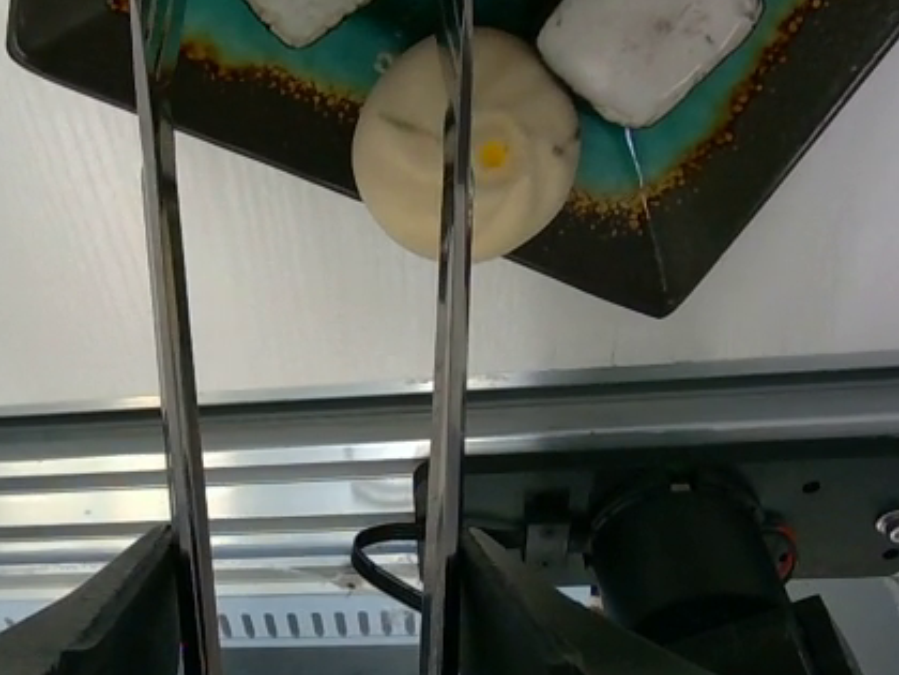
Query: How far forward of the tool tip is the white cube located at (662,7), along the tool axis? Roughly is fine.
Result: 119 mm
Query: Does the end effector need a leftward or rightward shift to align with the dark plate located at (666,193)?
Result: Right
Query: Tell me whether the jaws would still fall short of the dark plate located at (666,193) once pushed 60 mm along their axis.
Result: Yes
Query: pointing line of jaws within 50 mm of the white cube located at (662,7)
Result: No
